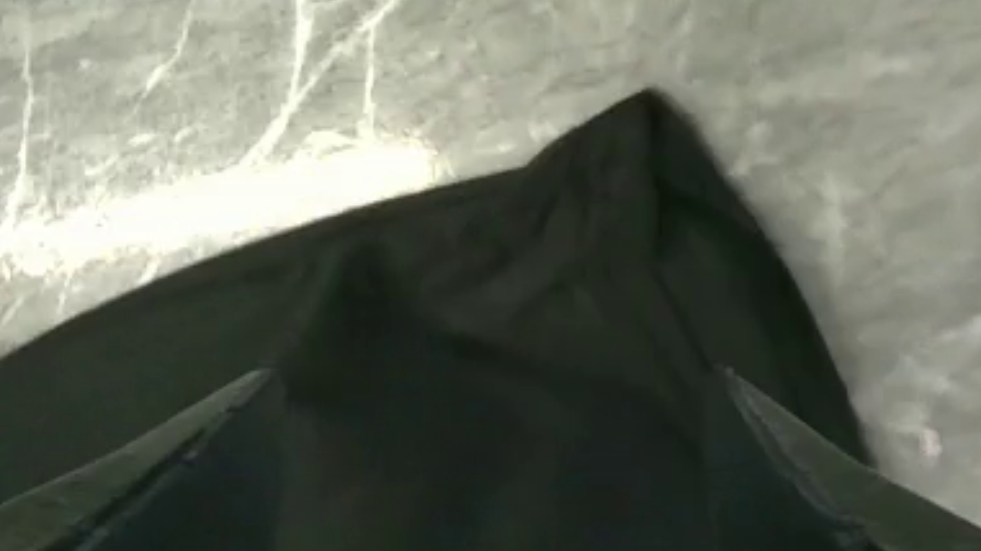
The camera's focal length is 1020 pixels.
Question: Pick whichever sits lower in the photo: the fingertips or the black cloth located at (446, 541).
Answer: the black cloth located at (446, 541)

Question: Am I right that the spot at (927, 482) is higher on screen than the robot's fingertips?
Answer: no

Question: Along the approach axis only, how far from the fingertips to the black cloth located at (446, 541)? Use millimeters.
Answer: approximately 37mm

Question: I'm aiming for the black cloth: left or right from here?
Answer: left

